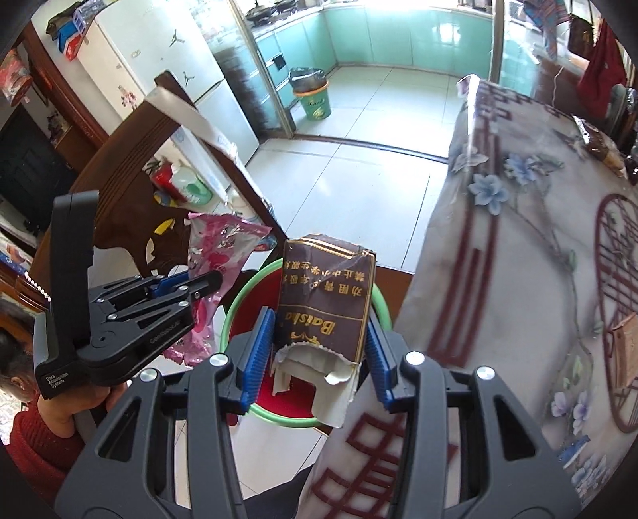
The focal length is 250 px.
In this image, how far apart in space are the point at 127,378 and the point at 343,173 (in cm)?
136.8

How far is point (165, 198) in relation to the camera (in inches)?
59.18

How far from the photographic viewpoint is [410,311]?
0.752 feet

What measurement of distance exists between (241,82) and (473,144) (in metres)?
1.599

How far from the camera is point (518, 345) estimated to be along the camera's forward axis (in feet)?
0.545

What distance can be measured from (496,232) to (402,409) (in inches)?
9.82

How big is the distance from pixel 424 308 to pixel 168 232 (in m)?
0.394

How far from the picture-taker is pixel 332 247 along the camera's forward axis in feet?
0.404

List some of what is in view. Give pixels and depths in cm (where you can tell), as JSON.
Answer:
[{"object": "small pack", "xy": [626, 351]}, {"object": "torn brown cigarette carton", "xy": [327, 296], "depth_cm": 11.1}]

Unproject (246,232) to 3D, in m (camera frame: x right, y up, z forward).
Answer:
(-0.064, 0.016, 0.216)

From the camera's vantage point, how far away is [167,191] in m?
1.486

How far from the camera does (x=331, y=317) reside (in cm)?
10.7

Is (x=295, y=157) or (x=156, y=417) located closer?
(x=156, y=417)

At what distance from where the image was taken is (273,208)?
1345 millimetres

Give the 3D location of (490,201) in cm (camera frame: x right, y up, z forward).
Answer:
(21.3, 6.0, 24.4)

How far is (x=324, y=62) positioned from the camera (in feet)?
6.419

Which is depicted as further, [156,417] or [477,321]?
[477,321]

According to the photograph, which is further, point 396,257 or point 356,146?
point 356,146
